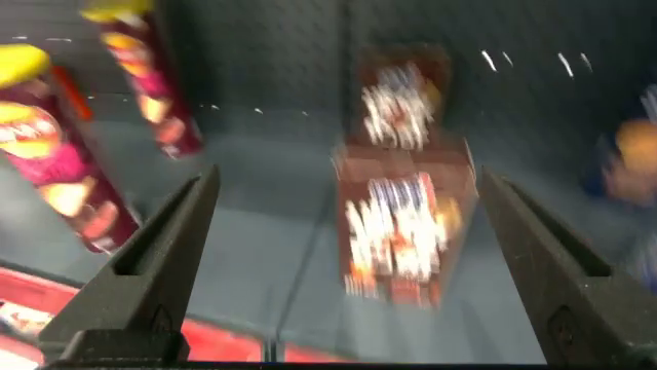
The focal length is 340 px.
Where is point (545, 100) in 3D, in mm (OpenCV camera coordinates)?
(240, -93, 367)

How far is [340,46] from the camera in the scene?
0.39m

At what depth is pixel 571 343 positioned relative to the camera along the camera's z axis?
0.08 meters

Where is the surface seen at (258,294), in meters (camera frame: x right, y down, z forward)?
(-0.067, 0.106, 0.326)

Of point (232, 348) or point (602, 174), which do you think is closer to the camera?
point (232, 348)

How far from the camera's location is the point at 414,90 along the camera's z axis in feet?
1.10

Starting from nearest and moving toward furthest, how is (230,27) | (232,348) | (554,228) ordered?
(554,228)
(232,348)
(230,27)

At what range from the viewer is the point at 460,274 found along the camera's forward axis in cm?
32.3

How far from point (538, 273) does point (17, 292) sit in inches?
17.72

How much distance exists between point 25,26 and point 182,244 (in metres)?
0.68

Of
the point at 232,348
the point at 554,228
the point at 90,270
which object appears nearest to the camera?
the point at 554,228

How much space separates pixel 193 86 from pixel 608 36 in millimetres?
498

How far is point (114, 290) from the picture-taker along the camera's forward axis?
0.07 m

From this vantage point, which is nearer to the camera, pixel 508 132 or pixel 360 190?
pixel 360 190

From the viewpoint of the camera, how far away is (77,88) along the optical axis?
1.931ft

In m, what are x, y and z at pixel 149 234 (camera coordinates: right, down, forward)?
(-0.045, 0.013, 0.085)

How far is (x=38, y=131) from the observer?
11.01 inches

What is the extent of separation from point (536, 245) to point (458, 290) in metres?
0.25

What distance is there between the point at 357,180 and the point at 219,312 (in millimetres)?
193

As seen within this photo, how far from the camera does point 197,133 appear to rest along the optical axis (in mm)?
497

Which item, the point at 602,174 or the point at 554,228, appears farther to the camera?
the point at 602,174

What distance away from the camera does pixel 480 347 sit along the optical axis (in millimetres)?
276

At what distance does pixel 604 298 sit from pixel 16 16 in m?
0.77
